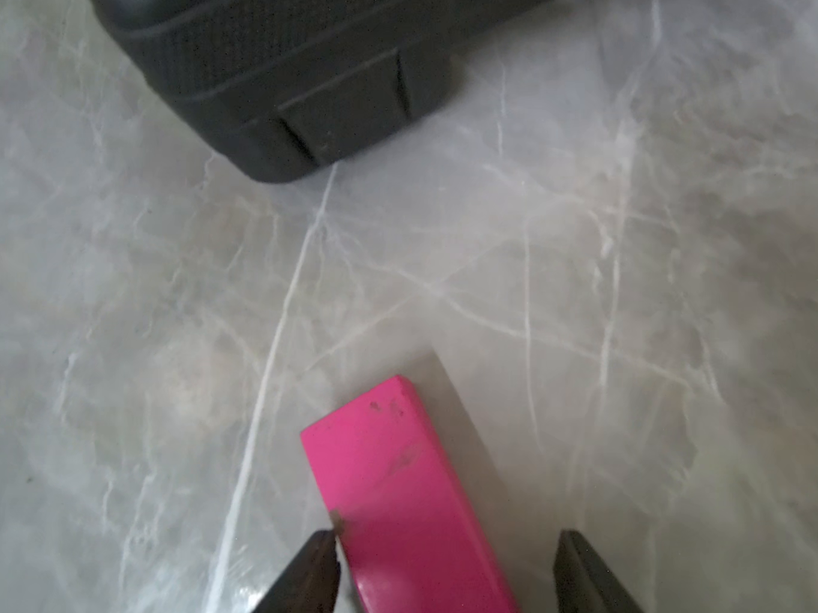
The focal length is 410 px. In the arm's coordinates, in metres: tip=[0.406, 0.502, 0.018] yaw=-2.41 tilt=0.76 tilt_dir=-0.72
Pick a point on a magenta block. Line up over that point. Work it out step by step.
Magenta block: pixel (413, 526)
Where the gripper would land: (448, 555)
Gap right in the image ≈ -0.007 m
Gap up in the image ≈ 0.006 m
Image right, in the arm's axes = (cos(yaw), sin(yaw)) = (cos(-2.41), sin(-2.41)) = (-0.744, -0.668)
Image up, in the arm's axes = (-sin(yaw), cos(yaw)) = (0.668, -0.744)
Move = gap right · image right + gap up · image up = -0.007 · (-0.744, -0.668) + 0.006 · (0.668, -0.744) = (0.009, 0.000) m
Goal = tip + move = (0.406, 0.502) + (0.009, 0.000) = (0.415, 0.502) m
Length of the move = √(0.009² + 0.000²) = 0.009 m
Already lined up (within 0.02 m)? 0.009 < 0.02, so yes
